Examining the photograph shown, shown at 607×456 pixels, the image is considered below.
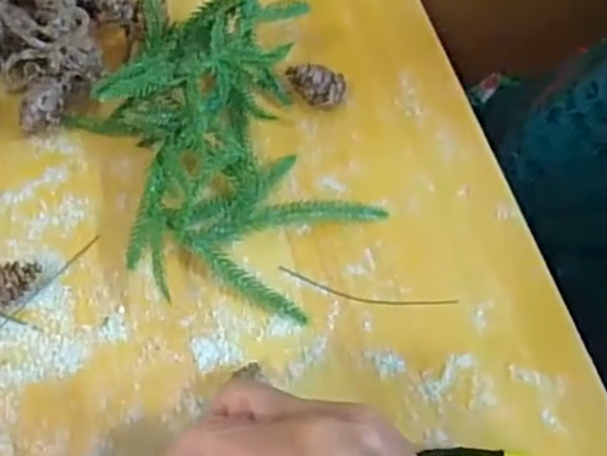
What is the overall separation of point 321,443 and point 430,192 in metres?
0.229

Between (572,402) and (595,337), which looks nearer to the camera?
(572,402)

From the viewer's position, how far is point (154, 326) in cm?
34.7

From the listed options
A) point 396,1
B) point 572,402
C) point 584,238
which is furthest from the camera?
point 584,238

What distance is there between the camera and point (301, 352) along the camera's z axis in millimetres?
353

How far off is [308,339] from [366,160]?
115mm

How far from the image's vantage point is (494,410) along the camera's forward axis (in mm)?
357

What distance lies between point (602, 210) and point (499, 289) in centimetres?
20.3

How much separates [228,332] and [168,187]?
0.261 ft

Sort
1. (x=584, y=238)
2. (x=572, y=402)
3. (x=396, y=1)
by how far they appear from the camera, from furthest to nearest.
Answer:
(x=584, y=238), (x=396, y=1), (x=572, y=402)

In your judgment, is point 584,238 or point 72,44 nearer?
point 72,44

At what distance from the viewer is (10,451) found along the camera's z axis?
0.307m

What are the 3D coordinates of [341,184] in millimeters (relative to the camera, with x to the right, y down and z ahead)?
(19, -24, 403)

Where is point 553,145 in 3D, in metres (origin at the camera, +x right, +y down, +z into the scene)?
(0.180, -0.060, 0.566)

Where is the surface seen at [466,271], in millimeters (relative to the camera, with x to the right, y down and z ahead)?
(83, 23, 392)

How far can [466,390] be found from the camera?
36.0 cm

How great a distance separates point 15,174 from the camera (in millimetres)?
375

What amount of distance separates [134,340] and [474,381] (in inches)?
6.55

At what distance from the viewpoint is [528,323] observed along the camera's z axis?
0.382m

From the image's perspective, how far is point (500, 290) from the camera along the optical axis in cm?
38.9

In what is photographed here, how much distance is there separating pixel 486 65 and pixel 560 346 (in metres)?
0.520

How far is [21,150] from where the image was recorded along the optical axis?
15.12 inches
